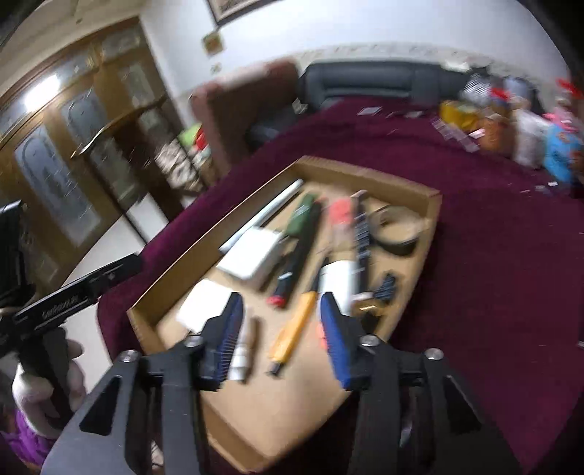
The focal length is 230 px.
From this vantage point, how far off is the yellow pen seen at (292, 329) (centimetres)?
about 17.5 centimeters
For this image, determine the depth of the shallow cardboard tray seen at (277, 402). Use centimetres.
about 13.9 centimeters
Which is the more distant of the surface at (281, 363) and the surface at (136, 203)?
the surface at (136, 203)
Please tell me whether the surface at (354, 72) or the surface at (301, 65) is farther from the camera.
the surface at (301, 65)
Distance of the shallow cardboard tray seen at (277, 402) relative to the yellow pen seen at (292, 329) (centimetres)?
about 6.3 centimeters
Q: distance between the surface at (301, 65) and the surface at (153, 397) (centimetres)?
about 208.1 centimeters
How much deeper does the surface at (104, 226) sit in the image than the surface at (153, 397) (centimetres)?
about 213.1 centimeters
